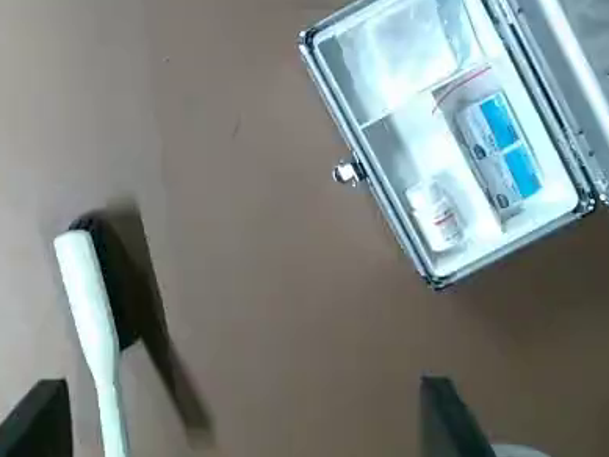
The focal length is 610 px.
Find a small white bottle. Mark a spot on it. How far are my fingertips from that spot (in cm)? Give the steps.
Where the fingertips would meet: at (250, 384), depth ≈ 15.6 cm
Small white bottle: at (432, 207), depth ≈ 52.6 cm
Ahead = object depth − fingertip depth = 52.6 − 15.6 = 37.0 cm
Right of the fingertips ≈ 13.8 cm
Down from the fingertips ≈ -2.4 cm
Total distance = √(ahead² + right² + down²) = √(37.0² + 13.8² + (-2.4)²) = 39.6 cm
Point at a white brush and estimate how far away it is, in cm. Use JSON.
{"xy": [74, 246], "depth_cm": 60.1}
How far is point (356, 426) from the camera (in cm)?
65.3
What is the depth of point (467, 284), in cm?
63.2
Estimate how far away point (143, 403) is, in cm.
65.9
